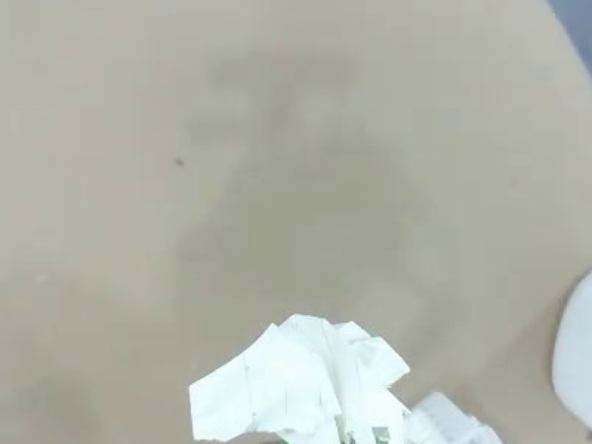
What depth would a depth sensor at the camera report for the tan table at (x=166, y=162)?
310 mm
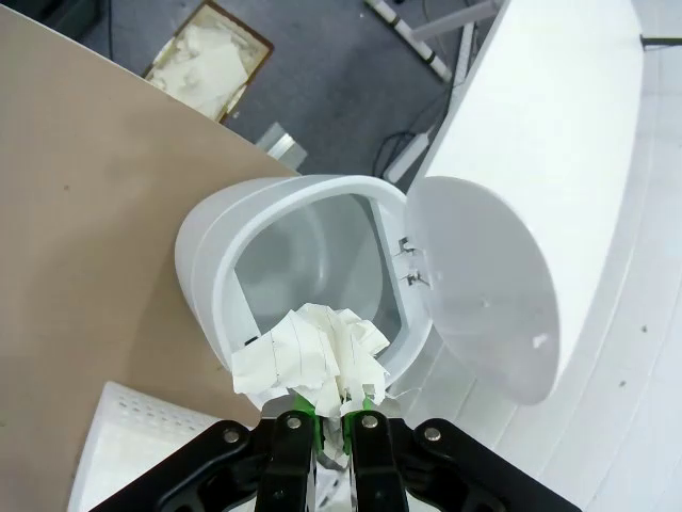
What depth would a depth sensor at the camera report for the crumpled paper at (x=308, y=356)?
123 mm
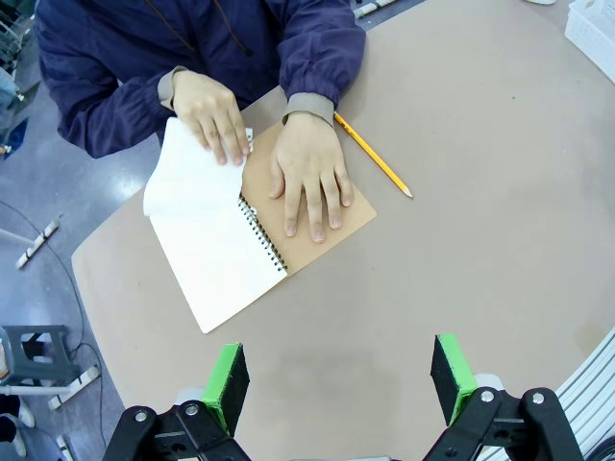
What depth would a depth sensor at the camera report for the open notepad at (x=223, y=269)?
460 mm
